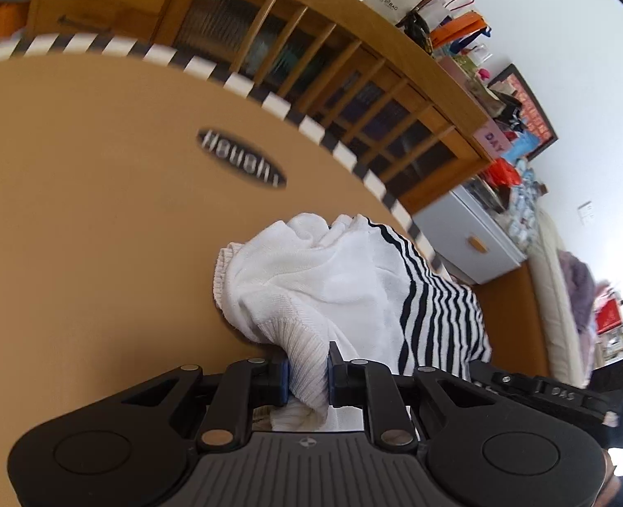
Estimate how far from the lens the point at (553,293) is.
0.885 m
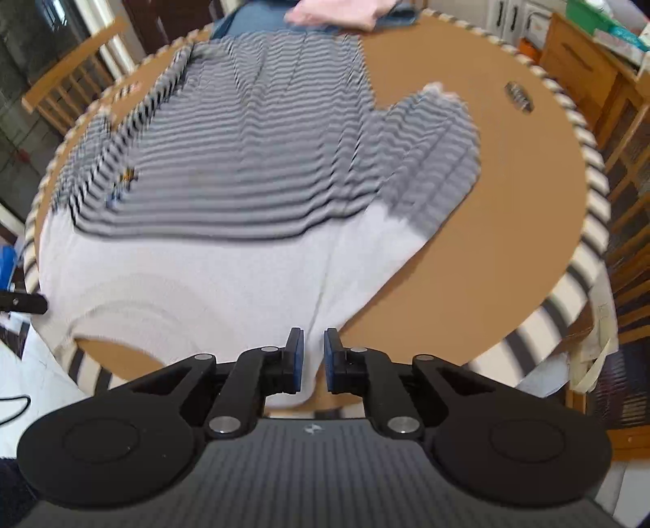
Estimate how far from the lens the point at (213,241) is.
0.220 m
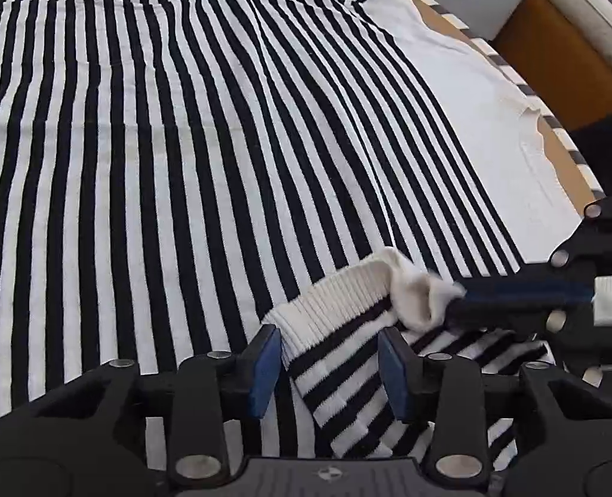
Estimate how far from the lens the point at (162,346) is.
0.162 m
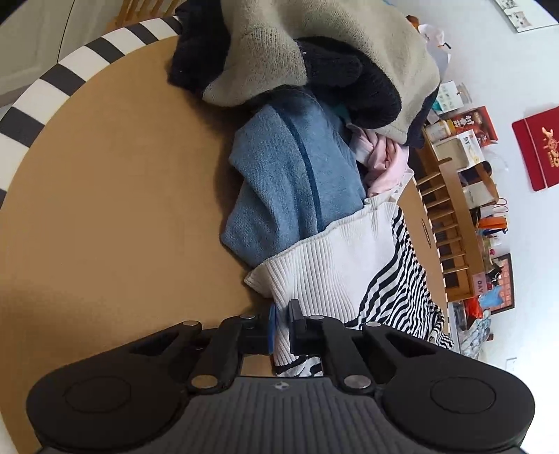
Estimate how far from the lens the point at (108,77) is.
0.113 m
